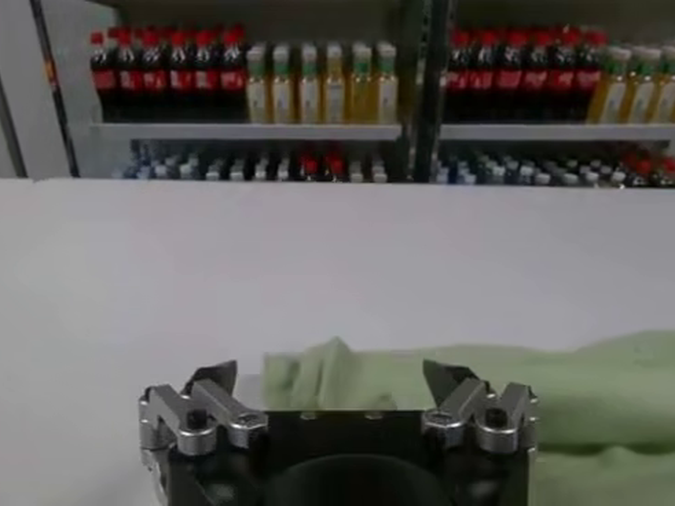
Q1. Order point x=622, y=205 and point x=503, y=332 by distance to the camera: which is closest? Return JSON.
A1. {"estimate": "point x=503, y=332"}

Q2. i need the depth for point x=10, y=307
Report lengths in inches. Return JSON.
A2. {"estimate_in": 13.9}

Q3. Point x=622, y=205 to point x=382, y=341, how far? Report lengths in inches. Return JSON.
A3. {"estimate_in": 16.9}

